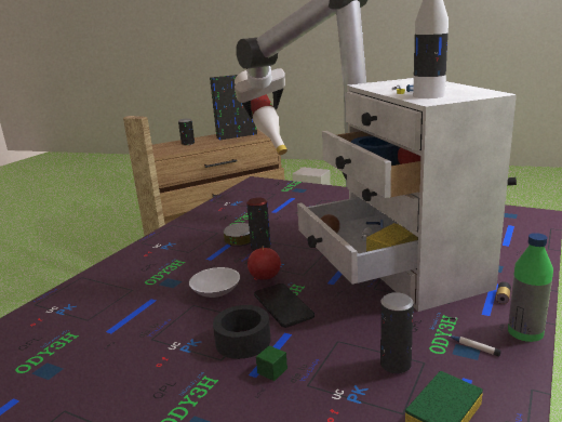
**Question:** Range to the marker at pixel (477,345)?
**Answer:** The marker at pixel (477,345) has a depth from the camera of 91.3 centimeters.

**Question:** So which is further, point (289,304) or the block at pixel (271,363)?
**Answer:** For point (289,304) versus the block at pixel (271,363), the deeper object is point (289,304).

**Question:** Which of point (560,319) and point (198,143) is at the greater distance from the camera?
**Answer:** Between point (560,319) and point (198,143), the more distant from the lens is point (198,143).

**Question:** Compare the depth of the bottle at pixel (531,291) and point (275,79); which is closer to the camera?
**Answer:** Measured from the camera, the closer of the bottle at pixel (531,291) and point (275,79) is the bottle at pixel (531,291).

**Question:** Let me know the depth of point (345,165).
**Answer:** From where the picture was taken, point (345,165) is about 108.2 centimeters away.

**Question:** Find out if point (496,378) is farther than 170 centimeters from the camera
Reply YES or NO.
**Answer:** NO

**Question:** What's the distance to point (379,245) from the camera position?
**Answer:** In this image, the depth of point (379,245) is roughly 105.3 centimeters.

